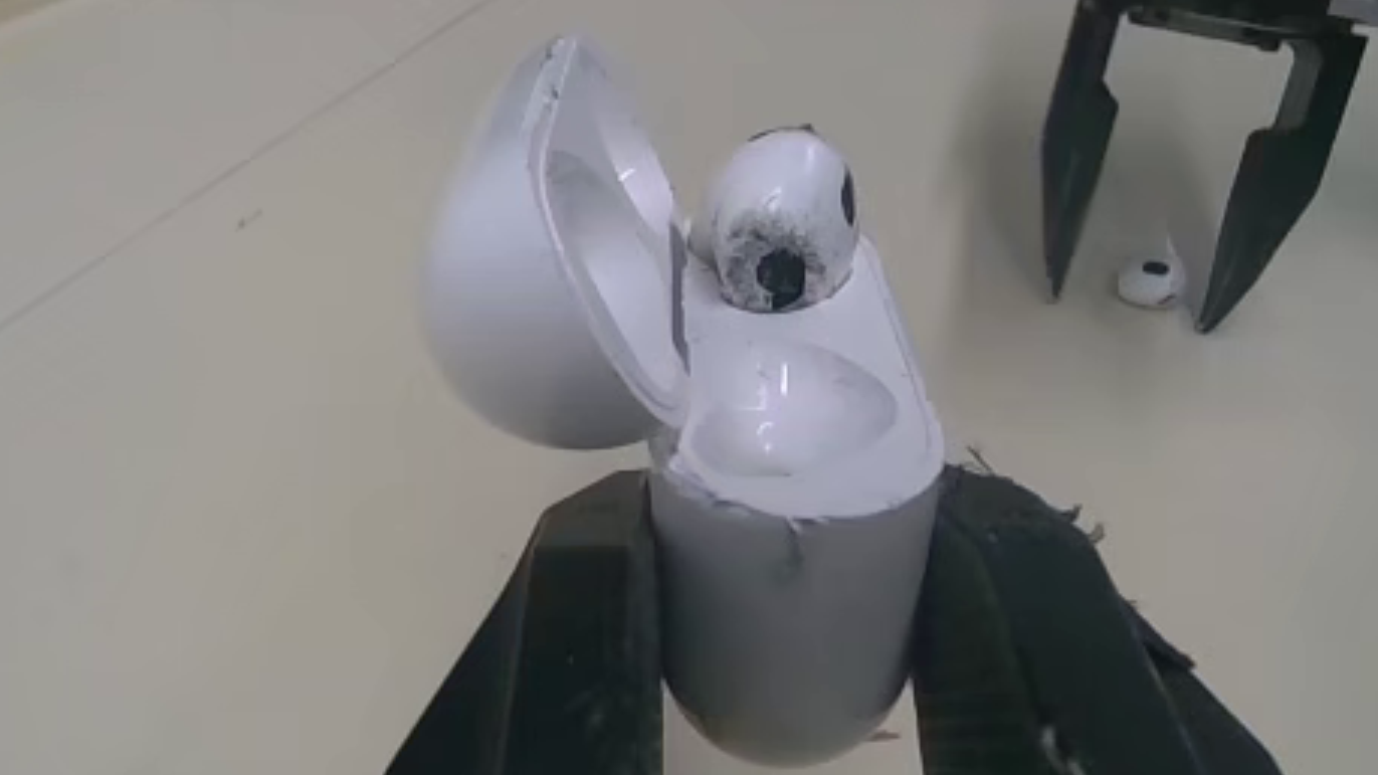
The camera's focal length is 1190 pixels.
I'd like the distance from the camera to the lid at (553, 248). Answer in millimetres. 75 millimetres.
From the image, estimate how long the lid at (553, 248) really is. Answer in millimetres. 29 millimetres.
